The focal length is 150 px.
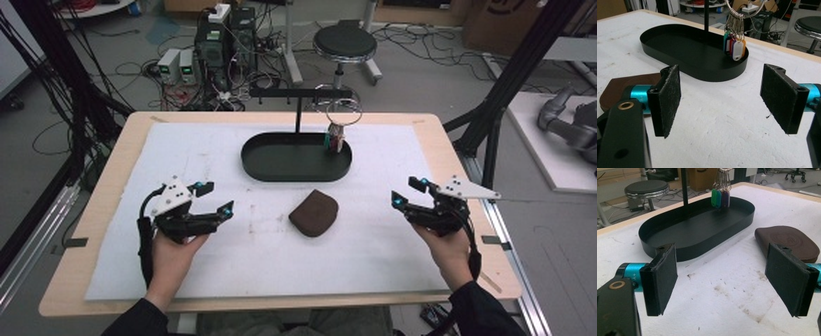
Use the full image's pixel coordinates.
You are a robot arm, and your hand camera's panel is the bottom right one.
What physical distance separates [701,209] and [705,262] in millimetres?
217

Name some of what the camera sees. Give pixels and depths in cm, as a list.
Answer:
- black oval tray (665, 239): 32.7 cm
- brown leather pouch (791, 242): 26.5 cm

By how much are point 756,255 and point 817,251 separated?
3.73 inches

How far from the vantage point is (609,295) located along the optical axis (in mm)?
60

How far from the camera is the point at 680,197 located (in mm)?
2403

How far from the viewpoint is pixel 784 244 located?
261 mm

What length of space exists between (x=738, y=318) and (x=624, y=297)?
6.28 inches

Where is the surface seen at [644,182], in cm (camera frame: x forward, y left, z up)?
(115.9, 49.2, 53.6)

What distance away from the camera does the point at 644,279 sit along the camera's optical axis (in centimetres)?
7.3

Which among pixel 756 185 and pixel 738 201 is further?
pixel 756 185

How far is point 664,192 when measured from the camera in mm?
1084

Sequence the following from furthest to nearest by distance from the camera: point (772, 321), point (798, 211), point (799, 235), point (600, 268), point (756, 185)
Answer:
point (756, 185) → point (798, 211) → point (799, 235) → point (600, 268) → point (772, 321)

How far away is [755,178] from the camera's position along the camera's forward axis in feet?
8.948

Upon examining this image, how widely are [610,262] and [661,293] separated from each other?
24.7 centimetres

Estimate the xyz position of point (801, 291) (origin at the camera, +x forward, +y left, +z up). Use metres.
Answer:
(0.072, -0.044, -0.019)

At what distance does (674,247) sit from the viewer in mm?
111

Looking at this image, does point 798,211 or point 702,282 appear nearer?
point 702,282

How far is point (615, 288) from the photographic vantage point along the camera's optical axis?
65 mm
